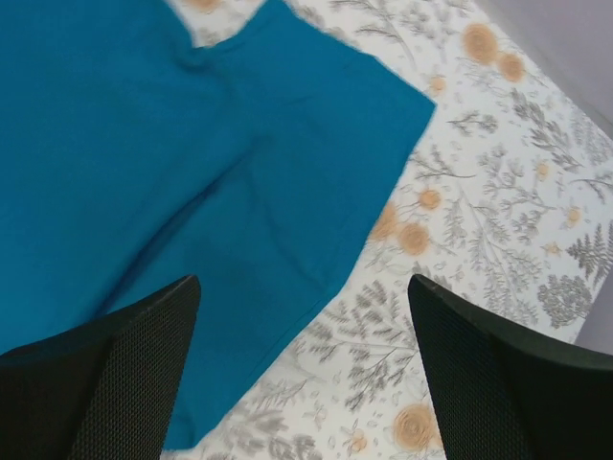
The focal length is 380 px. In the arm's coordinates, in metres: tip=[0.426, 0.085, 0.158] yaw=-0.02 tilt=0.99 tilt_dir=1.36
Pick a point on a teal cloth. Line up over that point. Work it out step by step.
Teal cloth: at (239, 163)
Spot straight below the gripper: (254, 275)
Gap right in the image ~ -0.013 m
Gap up in the image ~ 0.085 m
Image right, in the arm's axes = (cos(yaw), sin(yaw)) = (cos(-0.02), sin(-0.02)) = (1.000, -0.020)
Image up, in the arm's axes = (-sin(yaw), cos(yaw)) = (0.020, 1.000)
Move = gap right * image right + gap up * image up = -0.013 * (1.000, -0.020) + 0.085 * (0.020, 1.000) = (-0.011, 0.085) m
New position = tip + move = (0.426, 0.085) + (-0.011, 0.085) = (0.415, 0.170) m
Length of the move = sqrt((-0.011)**2 + 0.085**2) = 0.086 m
Already lined up (within 0.02 m)? 0.086 >= 0.02, so no
